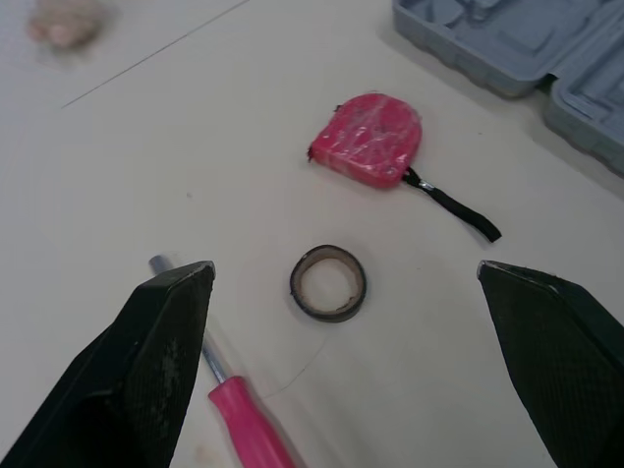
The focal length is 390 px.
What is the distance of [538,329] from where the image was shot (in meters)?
0.08

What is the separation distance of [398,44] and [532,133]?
11.8 cm

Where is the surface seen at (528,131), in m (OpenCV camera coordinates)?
(0.138, -0.066, 0.244)

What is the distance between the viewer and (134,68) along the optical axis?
32.1cm

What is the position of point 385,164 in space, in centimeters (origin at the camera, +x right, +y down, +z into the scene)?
(4.4, -4.1, 22.9)

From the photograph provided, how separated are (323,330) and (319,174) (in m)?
0.10

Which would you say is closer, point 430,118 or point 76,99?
point 430,118

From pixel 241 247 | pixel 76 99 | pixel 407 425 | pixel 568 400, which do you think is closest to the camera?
pixel 568 400

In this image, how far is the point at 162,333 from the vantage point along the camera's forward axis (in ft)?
0.23

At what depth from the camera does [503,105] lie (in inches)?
9.98

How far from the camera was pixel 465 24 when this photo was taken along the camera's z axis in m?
0.28

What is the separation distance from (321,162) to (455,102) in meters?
0.10

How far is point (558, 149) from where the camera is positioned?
235 mm

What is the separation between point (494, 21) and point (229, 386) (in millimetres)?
303

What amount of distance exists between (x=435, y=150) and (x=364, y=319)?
11.8 cm

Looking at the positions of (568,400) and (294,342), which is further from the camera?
(294,342)

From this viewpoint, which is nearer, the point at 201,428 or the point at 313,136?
the point at 201,428

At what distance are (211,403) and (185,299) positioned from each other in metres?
0.15

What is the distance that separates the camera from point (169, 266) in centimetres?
24.0

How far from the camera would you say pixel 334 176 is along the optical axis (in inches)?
9.85

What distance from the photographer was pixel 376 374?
0.20 meters

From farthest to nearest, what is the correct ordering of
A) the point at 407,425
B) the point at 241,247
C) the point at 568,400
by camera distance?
the point at 241,247
the point at 407,425
the point at 568,400

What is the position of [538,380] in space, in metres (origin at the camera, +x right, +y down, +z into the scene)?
(0.046, 0.029, 0.076)
